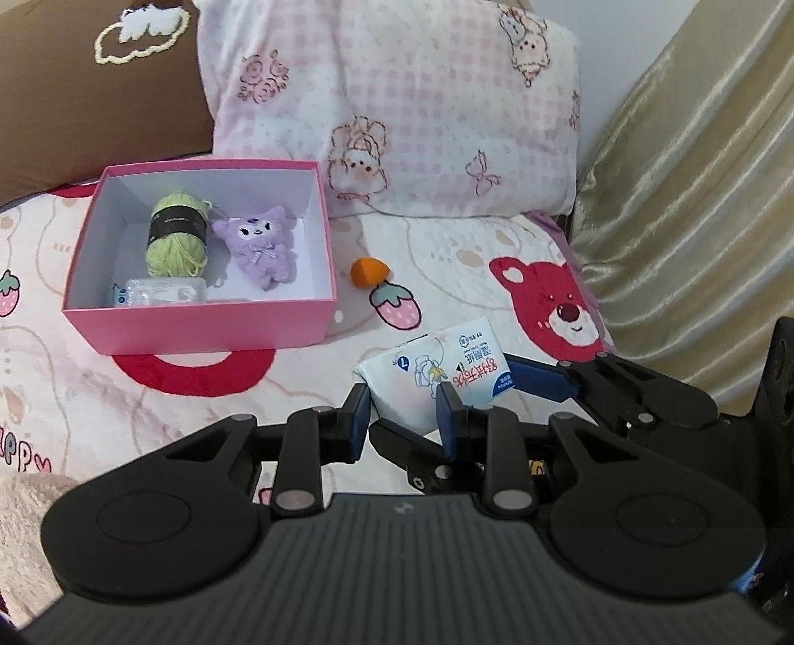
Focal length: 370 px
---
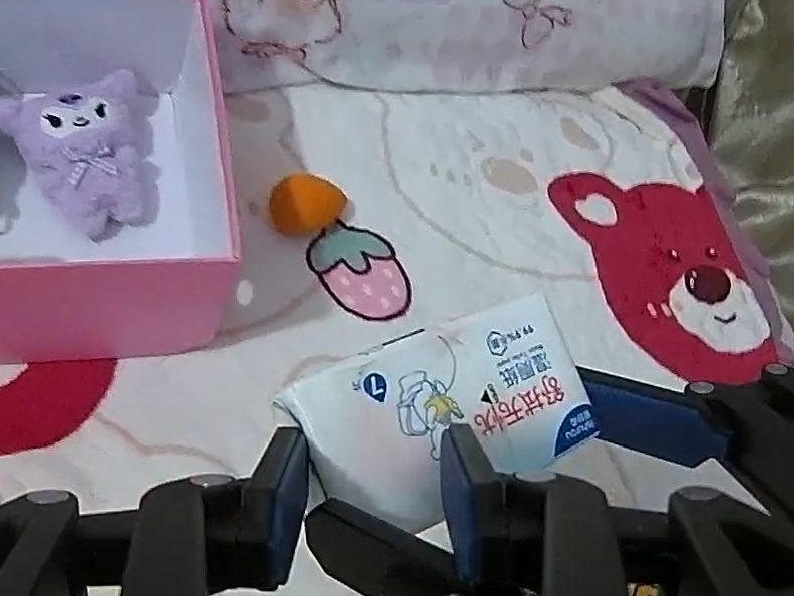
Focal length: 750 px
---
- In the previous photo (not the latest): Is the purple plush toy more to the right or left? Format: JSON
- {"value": "left"}
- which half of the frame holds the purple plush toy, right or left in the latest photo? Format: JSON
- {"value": "left"}
